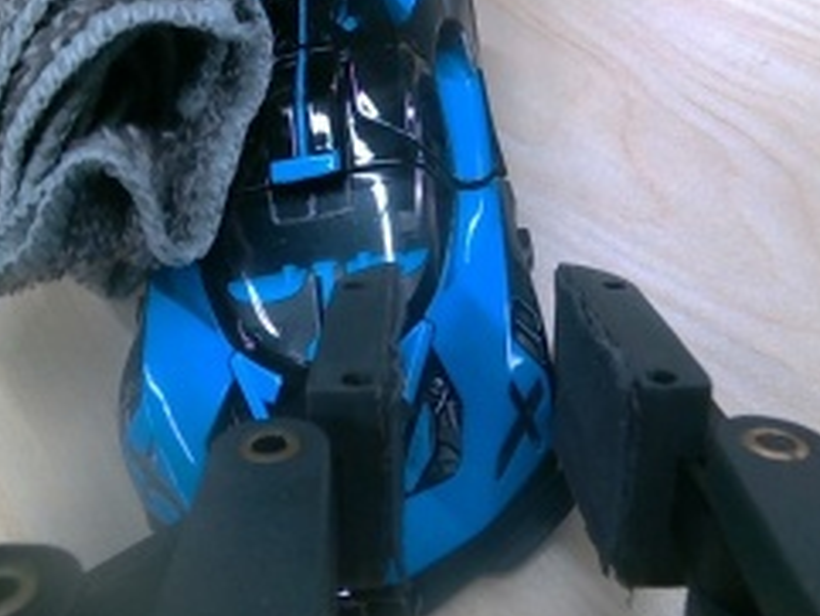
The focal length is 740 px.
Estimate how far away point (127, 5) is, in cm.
10.9
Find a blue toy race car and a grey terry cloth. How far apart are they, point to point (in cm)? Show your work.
Blue toy race car: pixel (372, 188), depth ≈ 10.2 cm
Grey terry cloth: pixel (45, 188), depth ≈ 11.0 cm
Offset in the image plane ≈ 4.9 cm
Depth offset = 11.0 - 10.2 = 0.8 cm
Straight-line distance = sqrt(offset in the image plane^2 + depth offset^2) = sqrt(4.9^2 + 0.8^2) = 5.0 cm
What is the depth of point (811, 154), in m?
0.142
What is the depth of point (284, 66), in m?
0.122
